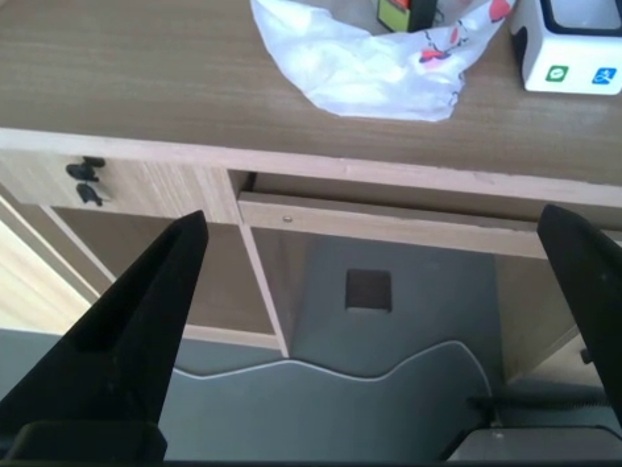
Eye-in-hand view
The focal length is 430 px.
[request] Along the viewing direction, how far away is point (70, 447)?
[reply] roughly 6.7 centimetres
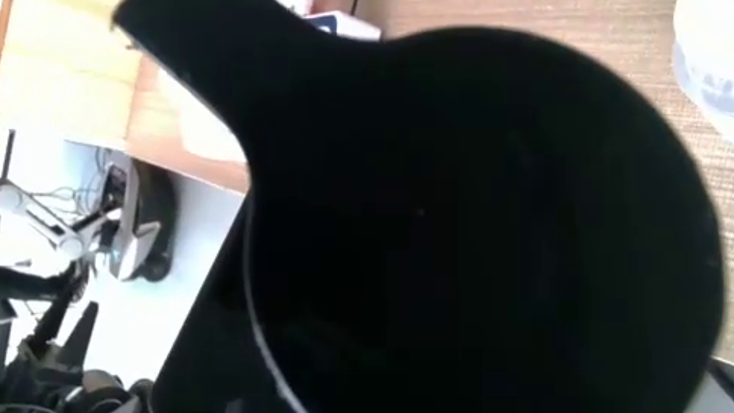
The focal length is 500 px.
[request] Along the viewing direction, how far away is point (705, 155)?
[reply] roughly 33.7 centimetres
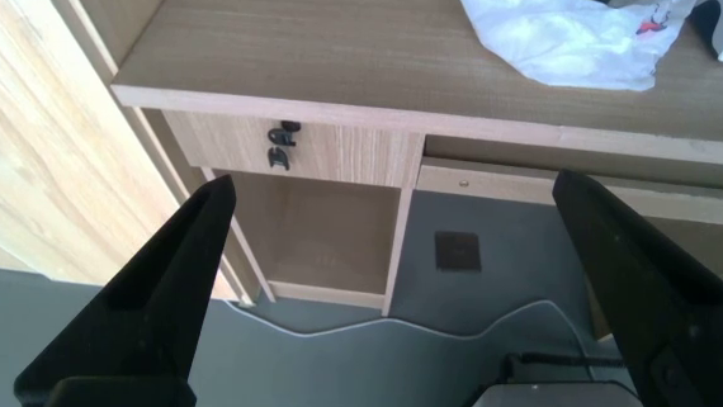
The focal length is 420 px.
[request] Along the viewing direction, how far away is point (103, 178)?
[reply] roughly 57.5 centimetres
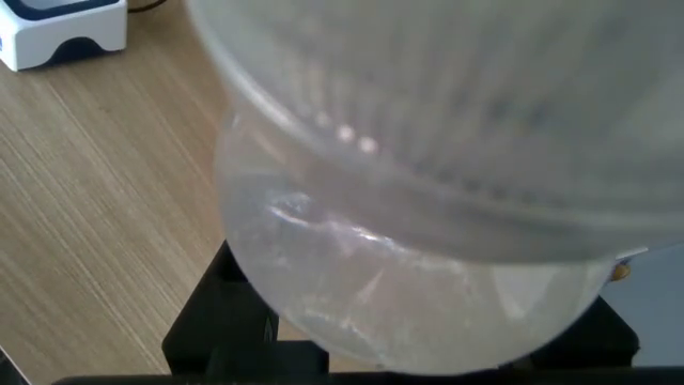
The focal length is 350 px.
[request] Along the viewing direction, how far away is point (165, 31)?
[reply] roughly 45.6 centimetres
